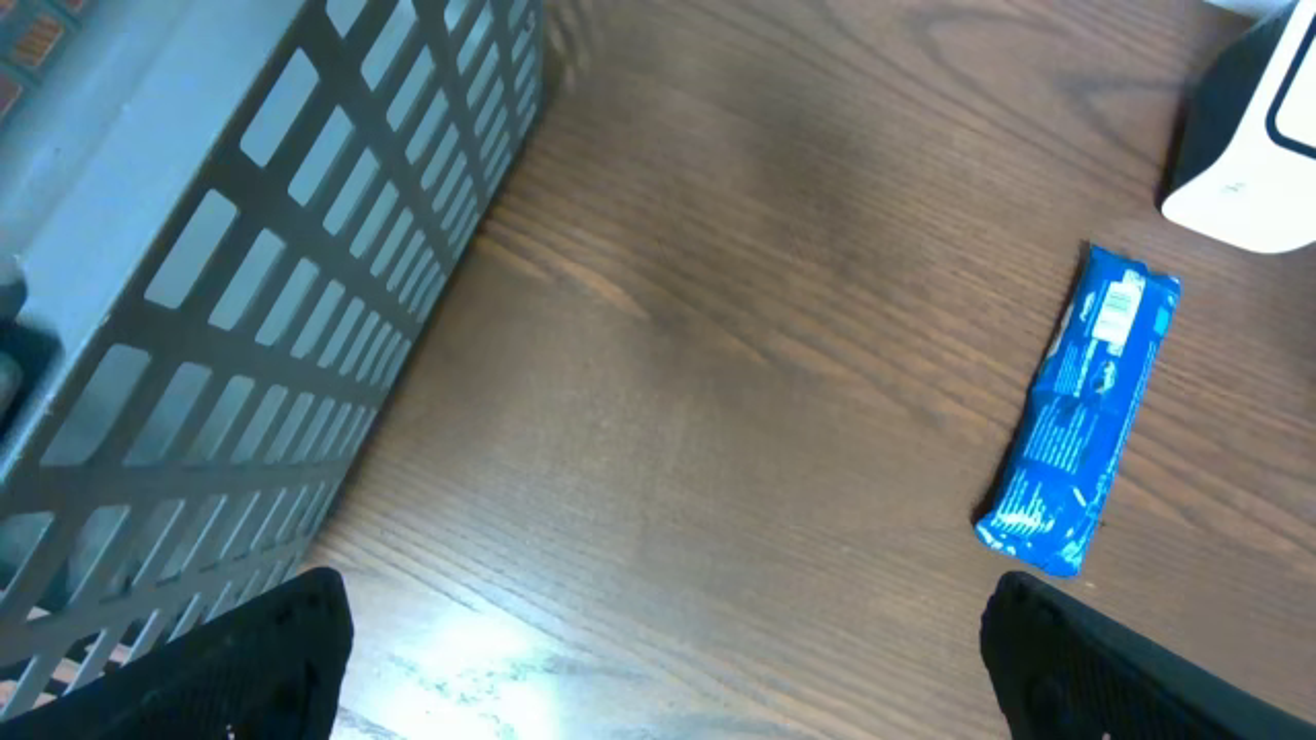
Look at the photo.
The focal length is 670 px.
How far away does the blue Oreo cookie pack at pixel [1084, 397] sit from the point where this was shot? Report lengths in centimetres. From the viewpoint of this photo, the blue Oreo cookie pack at pixel [1084, 397] is 37.1 centimetres away.
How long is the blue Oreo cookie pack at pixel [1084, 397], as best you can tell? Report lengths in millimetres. Along its longest axis, the blue Oreo cookie pack at pixel [1084, 397] measures 186 millimetres.
